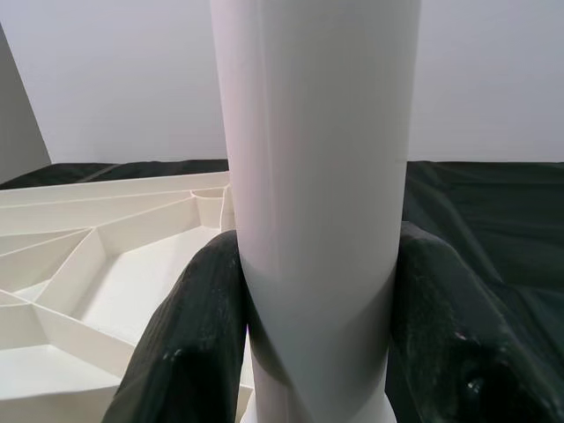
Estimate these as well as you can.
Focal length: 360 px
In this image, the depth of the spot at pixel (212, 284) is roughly 2.6 in.
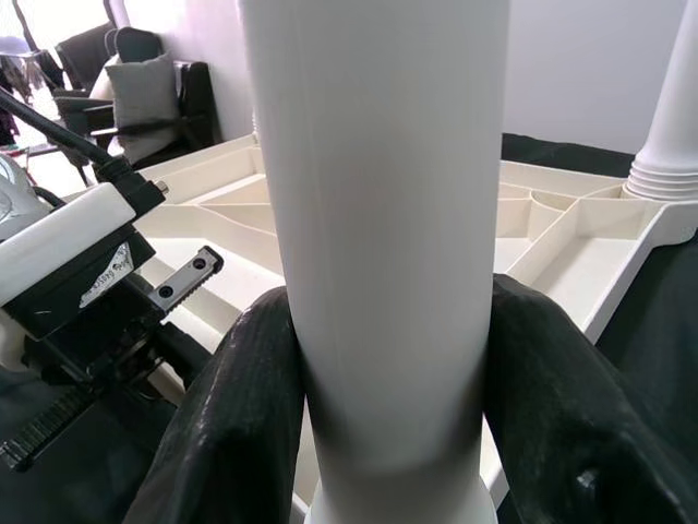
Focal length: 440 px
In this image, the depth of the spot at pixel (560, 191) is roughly 15.2 in.
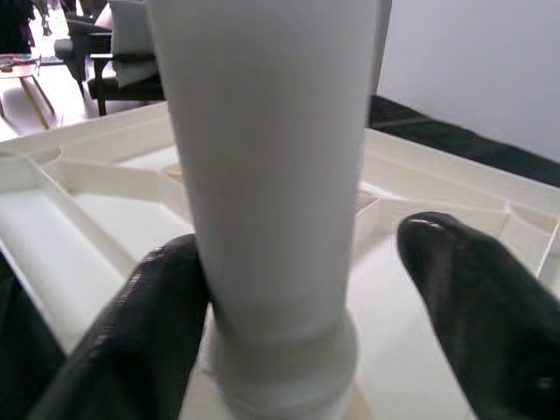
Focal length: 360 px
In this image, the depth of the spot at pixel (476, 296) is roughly 2.6 in.
